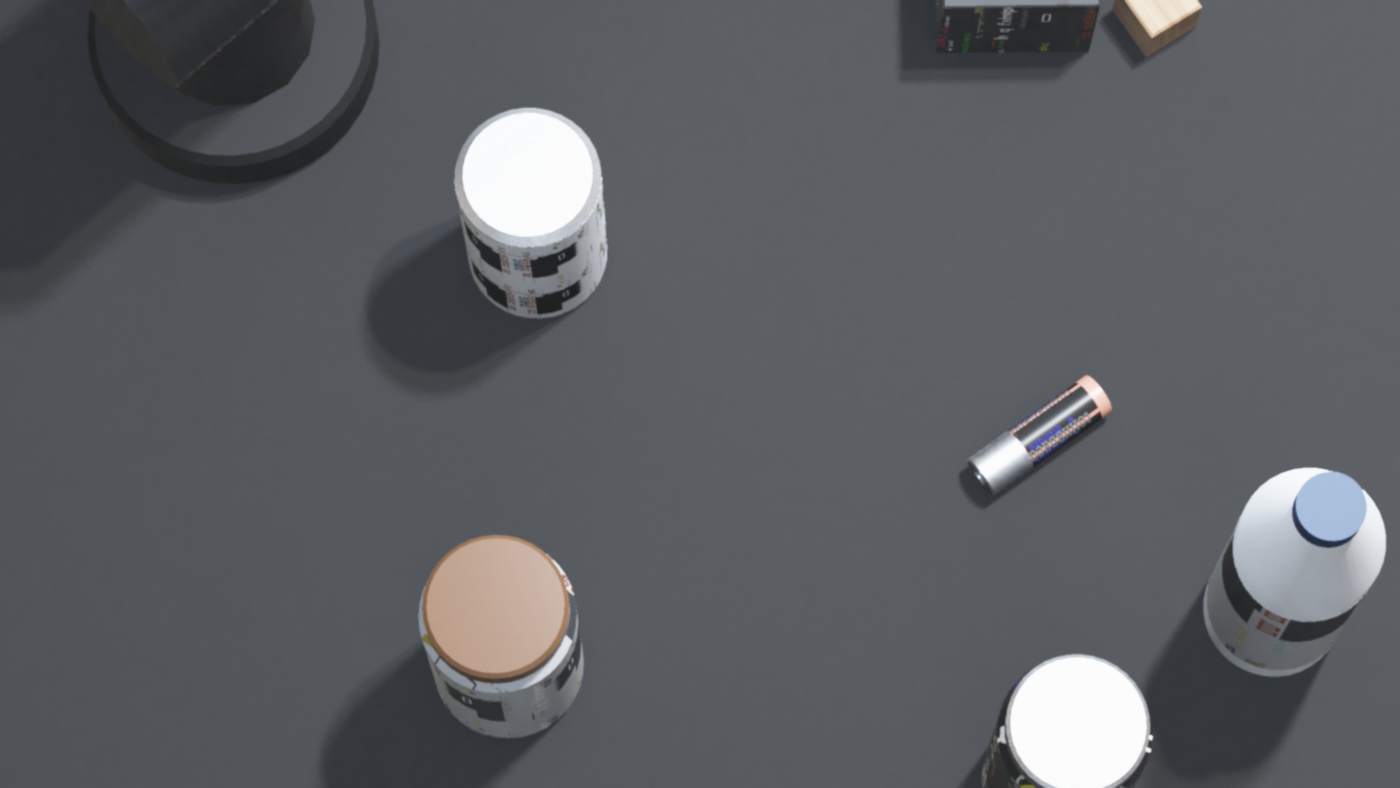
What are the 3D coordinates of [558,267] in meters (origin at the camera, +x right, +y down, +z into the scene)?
(-0.065, -0.058, 1.976)

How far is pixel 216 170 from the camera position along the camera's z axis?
6.716 ft

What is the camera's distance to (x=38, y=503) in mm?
2029

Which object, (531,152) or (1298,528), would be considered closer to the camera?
(1298,528)

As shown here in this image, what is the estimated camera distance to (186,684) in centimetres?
200.6

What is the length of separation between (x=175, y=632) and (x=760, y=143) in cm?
36.3

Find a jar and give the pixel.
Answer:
[1070, 728]

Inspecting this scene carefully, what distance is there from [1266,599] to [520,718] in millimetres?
340

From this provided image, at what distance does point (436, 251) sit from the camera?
206.1 cm

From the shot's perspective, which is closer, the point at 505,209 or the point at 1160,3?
the point at 505,209

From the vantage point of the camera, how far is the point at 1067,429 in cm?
201.7

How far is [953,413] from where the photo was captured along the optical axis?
6.690ft

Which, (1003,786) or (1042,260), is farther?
(1042,260)

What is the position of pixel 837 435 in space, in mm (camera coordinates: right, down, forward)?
(65, 20, 2036)

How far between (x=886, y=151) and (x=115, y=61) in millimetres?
369

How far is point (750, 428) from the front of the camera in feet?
6.68

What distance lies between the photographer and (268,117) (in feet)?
6.70

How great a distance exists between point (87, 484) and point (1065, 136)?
1.620 feet
